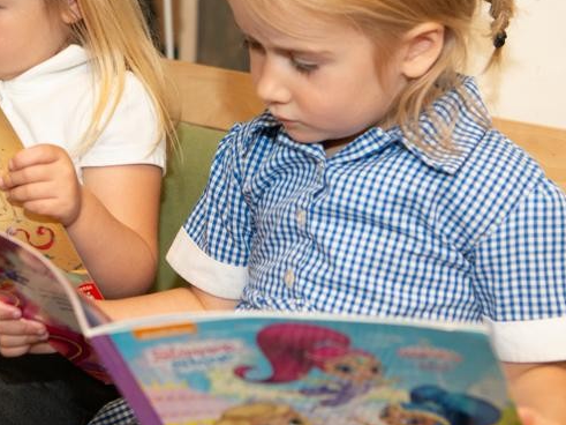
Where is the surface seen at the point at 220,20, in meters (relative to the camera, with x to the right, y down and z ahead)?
(-0.13, -0.41, 2.56)

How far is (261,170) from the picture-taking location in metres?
1.25

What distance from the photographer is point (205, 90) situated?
5.06 feet

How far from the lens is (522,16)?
1.46 m

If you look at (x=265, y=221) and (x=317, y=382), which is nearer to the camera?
(x=317, y=382)

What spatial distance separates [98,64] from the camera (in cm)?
140

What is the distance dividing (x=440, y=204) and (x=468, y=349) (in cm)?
28

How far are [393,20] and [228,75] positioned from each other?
492 millimetres

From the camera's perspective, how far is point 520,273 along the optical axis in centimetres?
107

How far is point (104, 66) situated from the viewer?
138 centimetres

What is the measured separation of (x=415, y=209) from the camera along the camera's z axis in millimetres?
1114

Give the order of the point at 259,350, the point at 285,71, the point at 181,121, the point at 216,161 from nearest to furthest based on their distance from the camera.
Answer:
1. the point at 259,350
2. the point at 285,71
3. the point at 216,161
4. the point at 181,121

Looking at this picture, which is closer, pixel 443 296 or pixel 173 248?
pixel 443 296

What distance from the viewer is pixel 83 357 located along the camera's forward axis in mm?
1193

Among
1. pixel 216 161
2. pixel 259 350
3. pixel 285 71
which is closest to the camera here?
pixel 259 350

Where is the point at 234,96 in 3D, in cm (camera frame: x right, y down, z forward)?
(-6, -14, 152)

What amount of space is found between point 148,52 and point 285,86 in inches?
15.2

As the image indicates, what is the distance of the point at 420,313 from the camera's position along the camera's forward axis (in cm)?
111

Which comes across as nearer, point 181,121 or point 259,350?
point 259,350

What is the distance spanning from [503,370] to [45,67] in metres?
0.73

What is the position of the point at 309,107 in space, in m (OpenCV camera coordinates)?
(0.02, -0.09, 1.10)

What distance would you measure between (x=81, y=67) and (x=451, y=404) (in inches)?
27.2

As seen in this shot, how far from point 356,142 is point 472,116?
0.37ft
